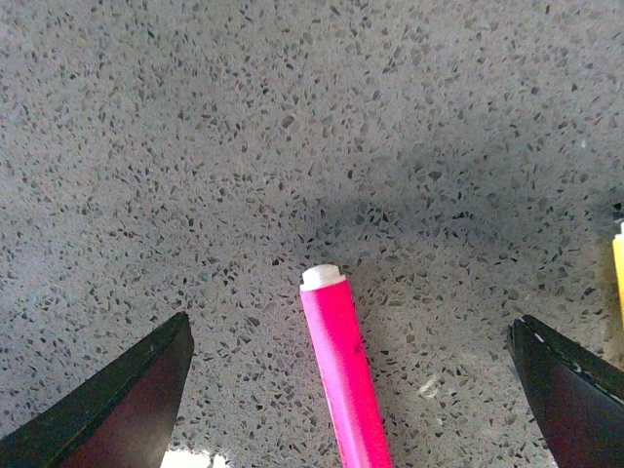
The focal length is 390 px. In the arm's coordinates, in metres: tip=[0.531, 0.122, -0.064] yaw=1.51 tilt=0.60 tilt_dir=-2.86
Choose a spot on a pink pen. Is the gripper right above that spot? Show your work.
Pink pen: pixel (326, 292)
Spot straight below the gripper: (350, 315)
Offset right in the image ≈ -0.006 m
Offset up in the image ≈ 0.007 m
Image right, in the arm's axes = (cos(yaw), sin(yaw)) = (cos(1.51), sin(1.51)) = (0.061, 0.998)
Image up, in the arm's axes = (-sin(yaw), cos(yaw)) = (-0.998, 0.061)
Move = offset right × image right + offset up × image up = -0.006 × (0.061, 0.998) + 0.007 × (-0.998, 0.061) = (-0.007, -0.006) m
New position = tip + move = (0.531, 0.122) + (-0.007, -0.006) = (0.524, 0.116) m
Distance to move = √((-0.007)² + (-0.006)²) = 0.009 m
Lined up (within 0.02 m)? 0.009 < 0.02, so yes
